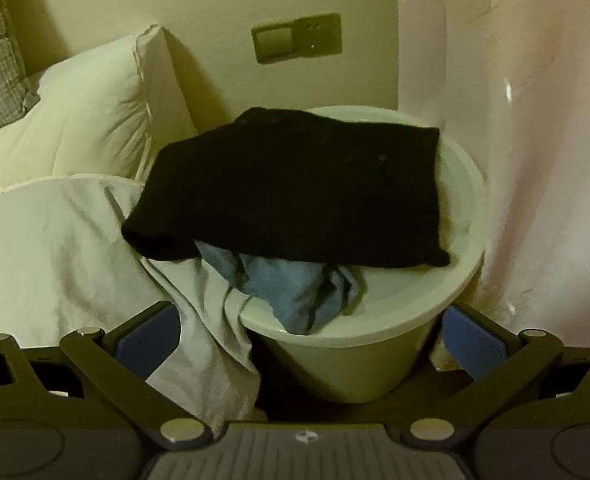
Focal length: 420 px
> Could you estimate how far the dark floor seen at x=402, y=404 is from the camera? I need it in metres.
It's 0.897 metres away.
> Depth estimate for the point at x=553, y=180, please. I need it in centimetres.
The depth is 41.8 centimetres.
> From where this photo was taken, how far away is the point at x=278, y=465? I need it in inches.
Depth: 2.0 inches.
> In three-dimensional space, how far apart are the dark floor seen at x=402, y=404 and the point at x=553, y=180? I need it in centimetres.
About 66.0 centimetres, straight-line.
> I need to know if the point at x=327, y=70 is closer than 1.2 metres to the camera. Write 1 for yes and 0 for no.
1
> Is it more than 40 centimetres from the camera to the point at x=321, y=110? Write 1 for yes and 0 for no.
1
